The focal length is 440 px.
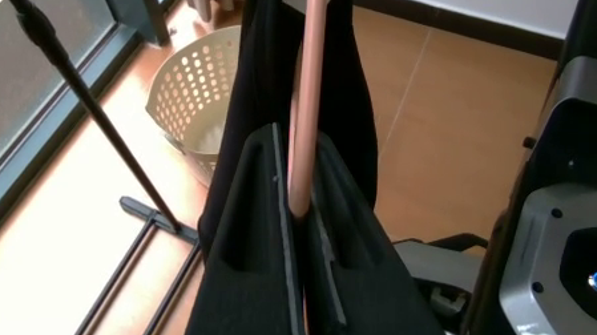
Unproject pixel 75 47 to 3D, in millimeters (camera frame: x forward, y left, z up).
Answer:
(1369, 748, 404)

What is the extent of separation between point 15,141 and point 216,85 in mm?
648

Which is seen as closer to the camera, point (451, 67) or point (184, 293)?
point (184, 293)

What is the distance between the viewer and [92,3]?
4.477 feet

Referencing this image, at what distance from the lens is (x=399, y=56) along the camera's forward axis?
59.62 inches

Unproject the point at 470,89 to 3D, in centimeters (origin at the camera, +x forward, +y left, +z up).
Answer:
(144.5, -54.9, 25.3)

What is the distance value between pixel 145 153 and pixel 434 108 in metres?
0.925

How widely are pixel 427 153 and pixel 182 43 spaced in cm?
93.8

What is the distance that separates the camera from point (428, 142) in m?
1.349

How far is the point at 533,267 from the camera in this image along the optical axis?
0.324m

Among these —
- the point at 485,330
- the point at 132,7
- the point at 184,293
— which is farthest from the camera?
the point at 132,7

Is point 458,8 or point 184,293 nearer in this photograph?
point 184,293

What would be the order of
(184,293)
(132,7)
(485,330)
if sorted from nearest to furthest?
(485,330) → (184,293) → (132,7)

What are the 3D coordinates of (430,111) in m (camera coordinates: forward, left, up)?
(1.405, -0.411, 0.180)

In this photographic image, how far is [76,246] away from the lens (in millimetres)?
1173

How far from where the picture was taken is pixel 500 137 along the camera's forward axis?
4.465 ft

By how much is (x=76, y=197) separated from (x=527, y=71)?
4.904 ft

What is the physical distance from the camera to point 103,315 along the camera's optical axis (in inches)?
42.69

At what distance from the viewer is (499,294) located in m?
0.326

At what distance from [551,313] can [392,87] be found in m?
1.208

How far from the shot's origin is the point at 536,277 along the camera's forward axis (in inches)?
12.59

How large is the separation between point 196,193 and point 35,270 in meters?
0.494

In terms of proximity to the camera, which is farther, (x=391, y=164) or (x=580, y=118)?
(x=391, y=164)
